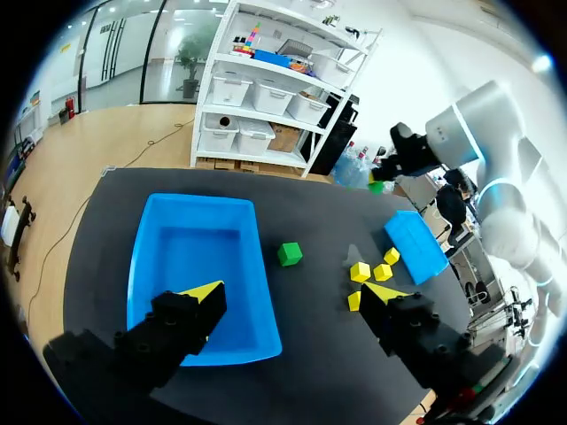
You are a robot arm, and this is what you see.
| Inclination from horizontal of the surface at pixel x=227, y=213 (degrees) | 86 |
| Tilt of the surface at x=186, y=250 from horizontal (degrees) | 1 |
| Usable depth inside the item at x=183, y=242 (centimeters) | 7.0 |
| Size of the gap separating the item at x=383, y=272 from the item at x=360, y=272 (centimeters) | 4.3 |
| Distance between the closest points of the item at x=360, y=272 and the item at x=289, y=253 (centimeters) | 11.6 |
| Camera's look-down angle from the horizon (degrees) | 43 |
